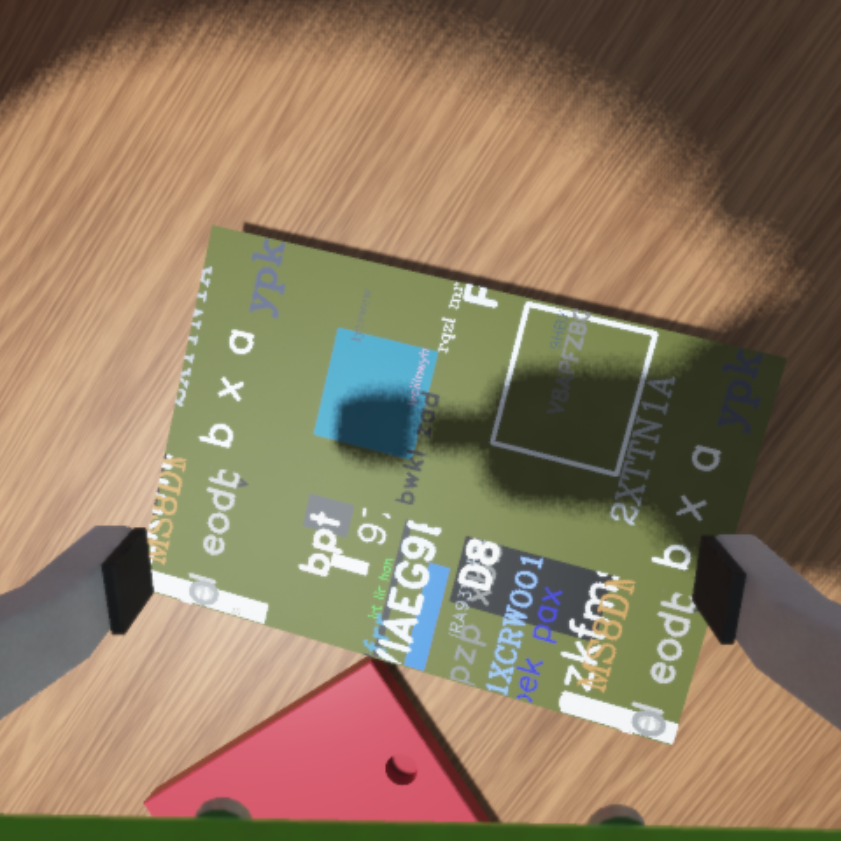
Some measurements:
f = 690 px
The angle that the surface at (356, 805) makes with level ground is 0°.
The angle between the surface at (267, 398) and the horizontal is 0°.
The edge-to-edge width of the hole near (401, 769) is 1 centimetre.
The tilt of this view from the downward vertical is 8°.
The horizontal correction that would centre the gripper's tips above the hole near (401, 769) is 9 centimetres.
